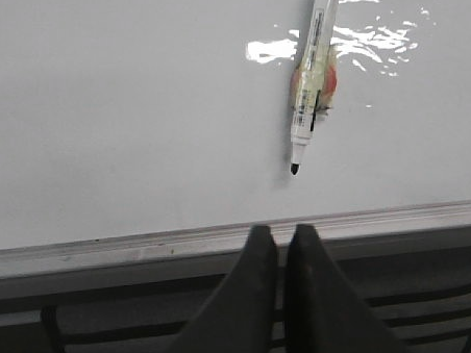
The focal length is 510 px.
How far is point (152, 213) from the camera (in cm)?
34.4
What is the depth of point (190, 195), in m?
0.346
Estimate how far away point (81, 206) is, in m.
0.337
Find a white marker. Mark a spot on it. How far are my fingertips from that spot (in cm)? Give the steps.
Where the fingertips would meet: at (281, 262), depth ≈ 11.6 cm
White marker: at (316, 53), depth ≈ 33.1 cm
Ahead = object depth − fingertip depth = 33.1 − 11.6 = 21.5 cm
Right of the fingertips ≈ 2.2 cm
Down from the fingertips ≈ -7.4 cm
Straight-line distance = √(ahead² + right² + down²) = √(21.5² + 2.2² + (-7.4)²) = 22.8 cm
